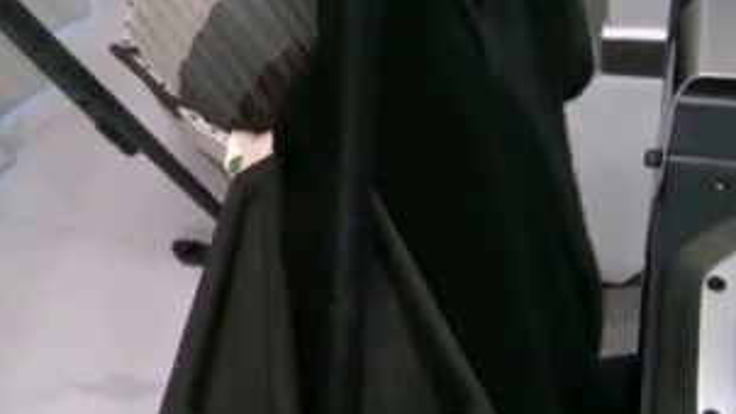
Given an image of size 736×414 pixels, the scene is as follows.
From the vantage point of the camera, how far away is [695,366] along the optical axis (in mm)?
371

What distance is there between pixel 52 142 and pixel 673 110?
141.8cm

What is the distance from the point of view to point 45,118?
1628mm

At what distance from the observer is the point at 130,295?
1.36 meters

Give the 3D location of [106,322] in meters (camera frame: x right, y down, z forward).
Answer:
(-0.461, 0.206, 1.354)

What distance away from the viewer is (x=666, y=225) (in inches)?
16.51

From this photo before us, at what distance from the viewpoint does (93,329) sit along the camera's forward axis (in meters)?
1.35

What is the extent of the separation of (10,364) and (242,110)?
0.63 meters

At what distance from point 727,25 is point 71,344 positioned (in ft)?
3.95

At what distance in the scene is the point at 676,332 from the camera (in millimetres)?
384

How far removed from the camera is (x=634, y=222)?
1.20 m

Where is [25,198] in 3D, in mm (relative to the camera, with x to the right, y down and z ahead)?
(-697, -17, 1540)

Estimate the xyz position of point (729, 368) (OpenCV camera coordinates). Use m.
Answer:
(0.150, 0.069, 0.368)

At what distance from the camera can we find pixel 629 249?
1.19 metres

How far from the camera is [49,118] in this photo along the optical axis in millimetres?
1627
